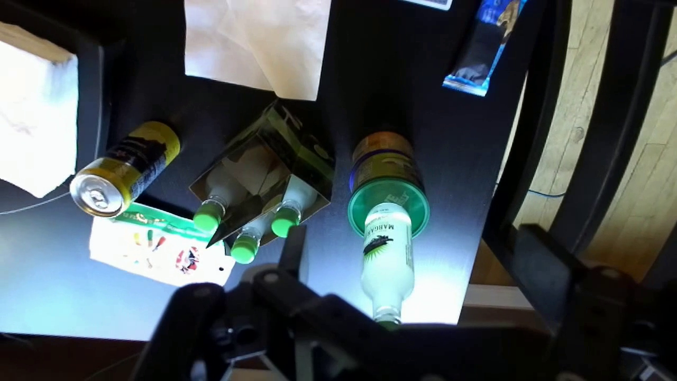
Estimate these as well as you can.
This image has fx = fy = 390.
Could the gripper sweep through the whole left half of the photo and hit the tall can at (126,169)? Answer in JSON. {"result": "yes"}
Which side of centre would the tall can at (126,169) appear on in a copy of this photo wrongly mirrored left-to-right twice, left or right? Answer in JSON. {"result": "left"}
